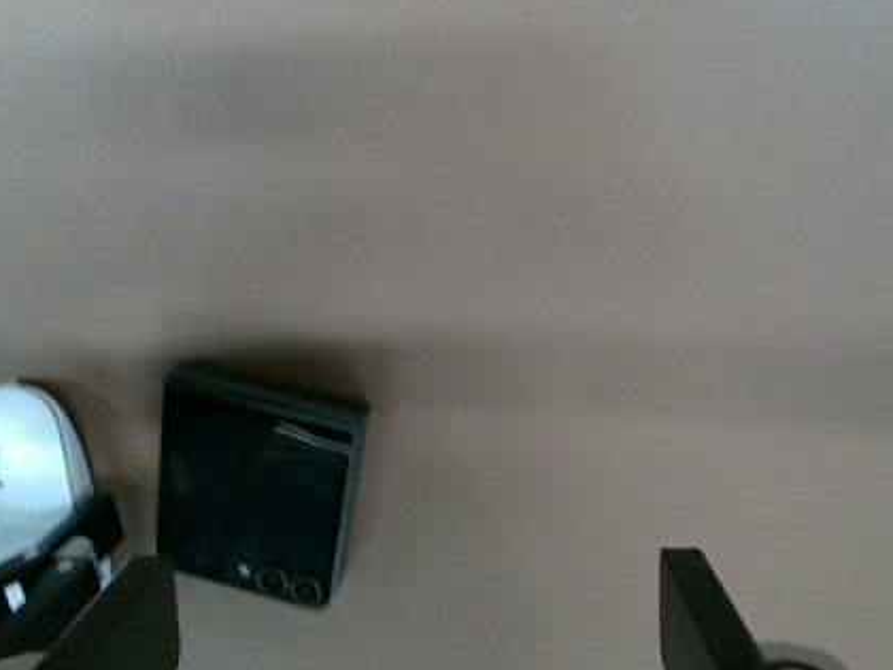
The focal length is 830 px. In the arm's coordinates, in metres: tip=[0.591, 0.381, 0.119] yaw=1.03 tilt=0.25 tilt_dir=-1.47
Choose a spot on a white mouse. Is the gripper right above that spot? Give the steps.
White mouse: pixel (7, 454)
Spot straight below the gripper: (506, 354)
Gap right in the image: about -0.182 m
Gap up in the image: about -0.041 m
Image right, in the arm's axes = (cos(yaw), sin(yaw)) = (cos(1.03), sin(1.03)) = (0.515, 0.857)
Image up, in the arm's axes = (-sin(yaw), cos(yaw)) = (-0.857, 0.515)
Move = gap right * image right + gap up * image up = -0.182 * (0.515, 0.857) + (-0.041) * (-0.857, 0.515) = (-0.059, -0.177) m
New position = tip + move = (0.591, 0.381) + (-0.059, -0.177) = (0.532, 0.204) m
Length of the move = sqrt((-0.059)^2 + (-0.177)^2) = 0.187 m
Lined up (within 0.02 m)? 0.187 >= 0.02, so no
